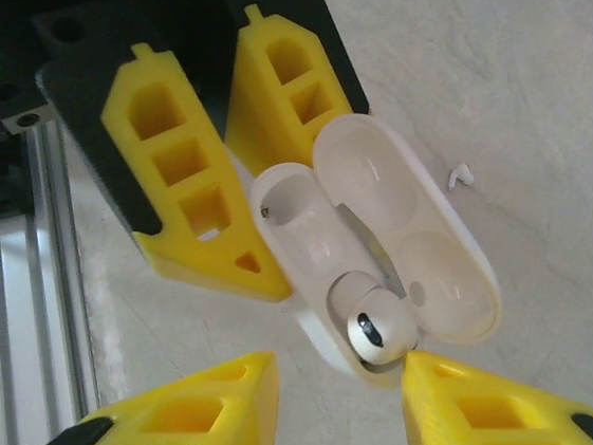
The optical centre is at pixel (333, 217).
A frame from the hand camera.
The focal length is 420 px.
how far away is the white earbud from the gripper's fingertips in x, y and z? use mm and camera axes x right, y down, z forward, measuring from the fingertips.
[9, -11, -1]

